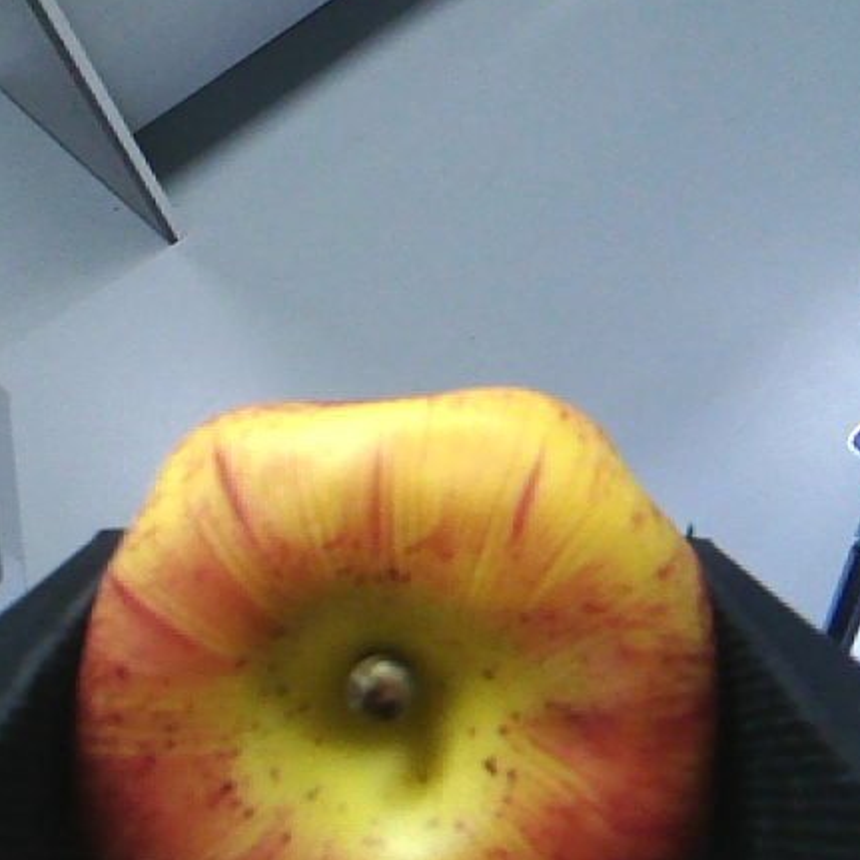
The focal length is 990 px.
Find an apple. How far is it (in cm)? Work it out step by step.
Position in the image: (400, 629)
Opposite edges: (88, 627), (711, 627)
Size in the image = 711 - 88 = 623 px
Physical size ≈ 5.9 cm
Distance from the camera = focal length * physical size / size in the image = 990 * 5.9 / 623 = 9.4 cm
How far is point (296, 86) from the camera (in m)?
1.847
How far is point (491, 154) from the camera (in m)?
1.639
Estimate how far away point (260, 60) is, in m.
1.915
